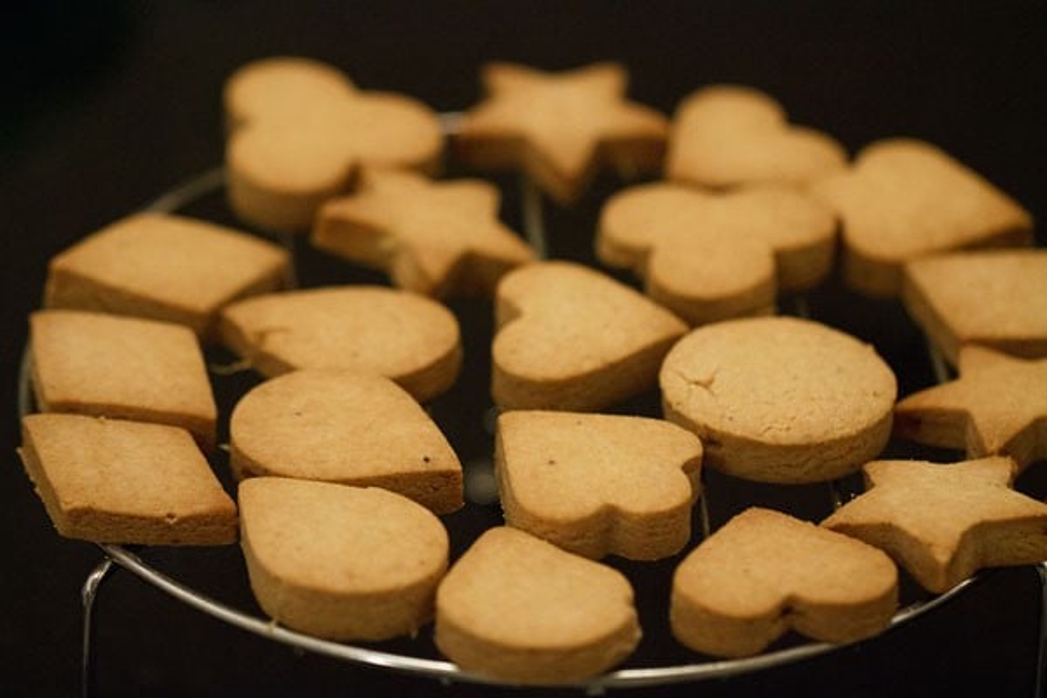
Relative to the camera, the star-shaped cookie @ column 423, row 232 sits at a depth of fifty-six centimetres.
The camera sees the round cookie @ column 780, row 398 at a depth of fifty-one centimetres.
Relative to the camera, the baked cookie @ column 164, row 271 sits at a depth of fifty-five centimetres.
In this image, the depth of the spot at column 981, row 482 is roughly fifty centimetres.
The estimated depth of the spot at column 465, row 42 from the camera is seventy-one centimetres.
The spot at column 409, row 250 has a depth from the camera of fifty-six centimetres.
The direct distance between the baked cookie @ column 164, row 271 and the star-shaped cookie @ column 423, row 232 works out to five centimetres.
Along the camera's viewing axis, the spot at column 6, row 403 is sixty-three centimetres out.
